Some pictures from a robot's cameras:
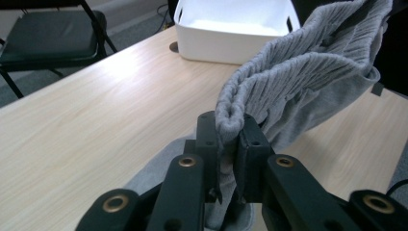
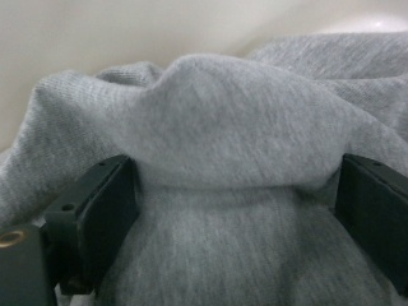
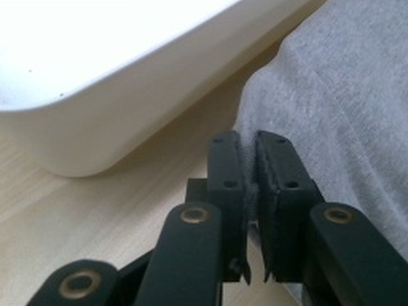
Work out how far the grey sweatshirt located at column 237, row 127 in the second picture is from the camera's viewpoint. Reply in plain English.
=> Estimated at 3.5 in.
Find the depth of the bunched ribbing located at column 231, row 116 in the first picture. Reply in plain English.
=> Depth: 3.8 in.
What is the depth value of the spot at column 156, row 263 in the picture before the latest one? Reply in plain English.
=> About 3.5 in.
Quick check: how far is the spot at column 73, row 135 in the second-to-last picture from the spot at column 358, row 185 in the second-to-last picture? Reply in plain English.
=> ~3.9 in
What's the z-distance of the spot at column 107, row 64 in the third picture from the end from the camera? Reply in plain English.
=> 19.2 in.
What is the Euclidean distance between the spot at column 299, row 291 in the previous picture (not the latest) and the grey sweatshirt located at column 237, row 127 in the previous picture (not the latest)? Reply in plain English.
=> About 2.2 in.
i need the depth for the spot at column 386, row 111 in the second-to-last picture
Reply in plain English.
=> The depth is 4.4 in.
